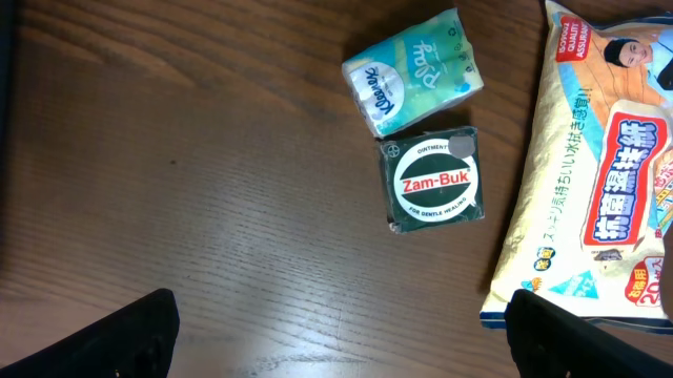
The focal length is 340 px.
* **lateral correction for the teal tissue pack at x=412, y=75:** right
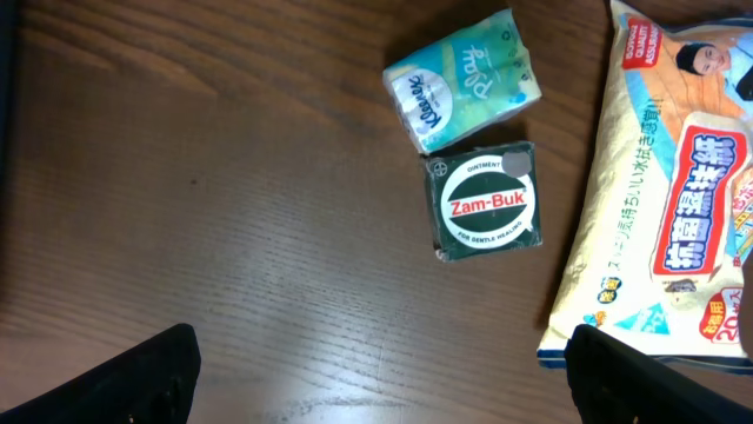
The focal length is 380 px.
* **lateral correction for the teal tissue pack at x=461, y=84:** right
